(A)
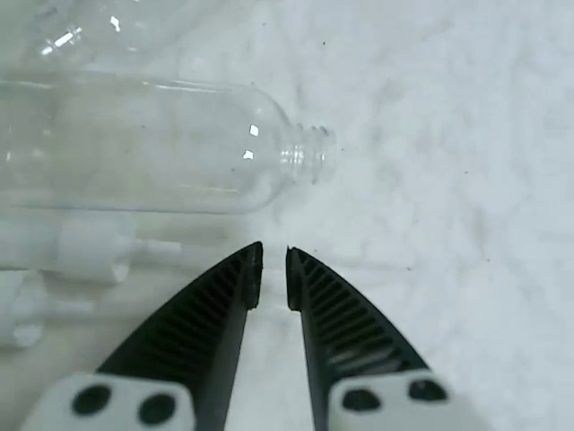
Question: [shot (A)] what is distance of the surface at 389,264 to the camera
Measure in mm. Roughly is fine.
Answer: 157

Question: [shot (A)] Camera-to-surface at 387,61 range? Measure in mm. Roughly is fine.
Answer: 171

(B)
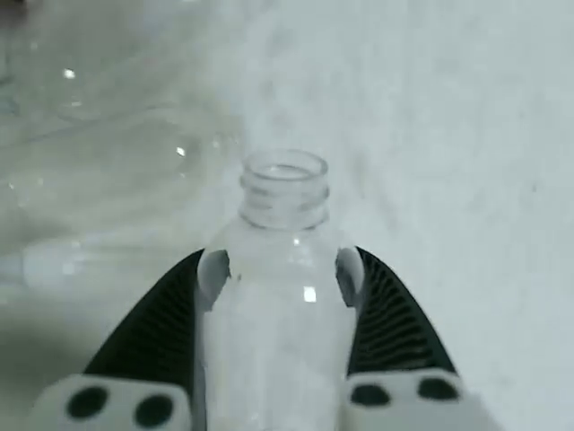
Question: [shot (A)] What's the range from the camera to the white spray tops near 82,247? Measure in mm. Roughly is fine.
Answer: 121

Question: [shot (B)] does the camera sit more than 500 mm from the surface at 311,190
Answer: No.

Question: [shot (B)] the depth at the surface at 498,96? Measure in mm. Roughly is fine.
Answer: 196

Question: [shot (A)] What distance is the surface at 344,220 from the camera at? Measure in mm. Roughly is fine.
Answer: 157

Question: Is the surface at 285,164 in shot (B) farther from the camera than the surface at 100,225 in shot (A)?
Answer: Yes.

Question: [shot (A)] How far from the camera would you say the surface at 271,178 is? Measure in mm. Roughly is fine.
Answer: 155

